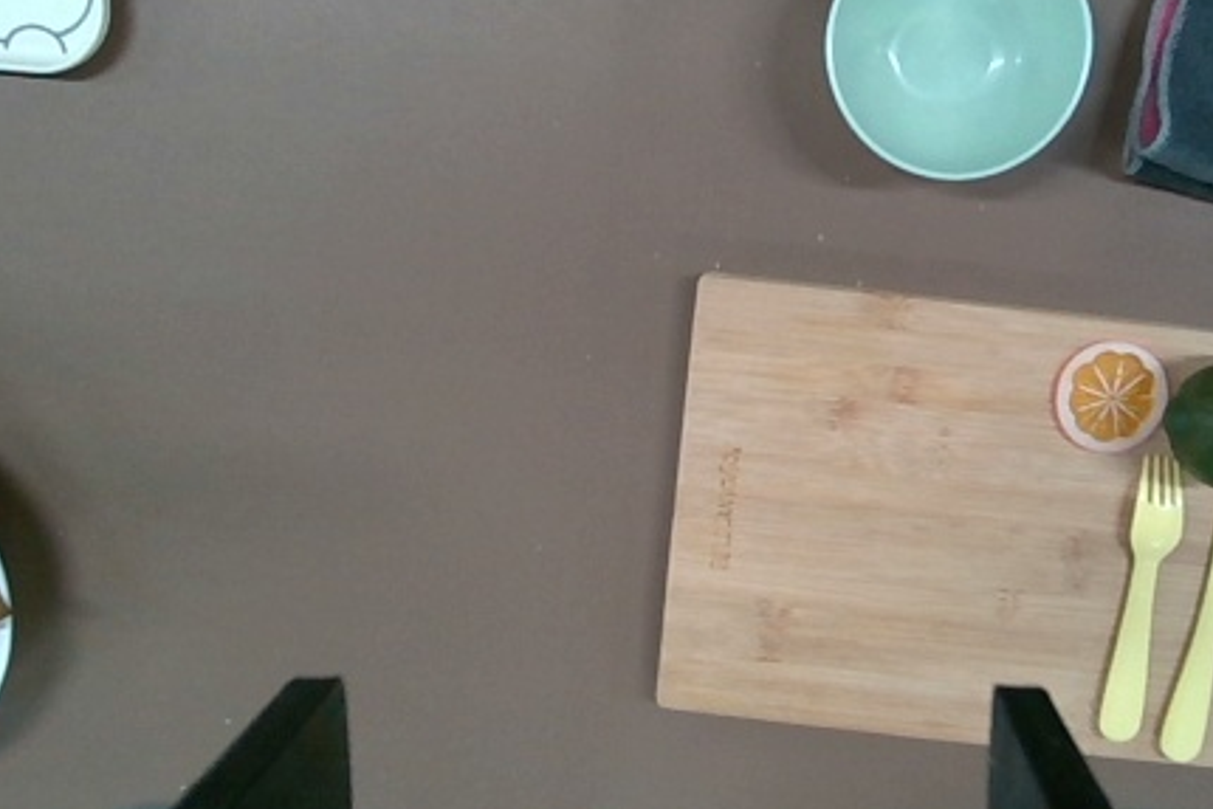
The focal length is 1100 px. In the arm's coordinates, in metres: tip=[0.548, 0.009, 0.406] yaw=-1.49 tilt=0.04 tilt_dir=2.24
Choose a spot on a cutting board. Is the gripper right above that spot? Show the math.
Cutting board: at (898, 548)
Going straight down, the gripper lands at: (751, 324)
Offset right in the image ≈ 0.076 m
Offset up in the image ≈ -0.119 m
Image right, in the arm's axes = (cos(yaw), sin(yaw)) = (cos(-1.49), sin(-1.49)) = (0.081, -0.997)
Image up, in the arm's axes = (-sin(yaw), cos(yaw)) = (0.997, 0.081)
Move = offset right · image right + offset up · image up = 0.076 · (0.081, -0.997) + (-0.119) · (0.997, 0.081) = (-0.112, -0.085) m
Target = tip + move = (0.548, 0.009) + (-0.112, -0.085) = (0.436, -0.076) m
Distance to move = √((-0.112)² + (-0.085)²) = 0.141 m
Lined up (within 0.02 m)? 0.141 ≥ 0.02, so no
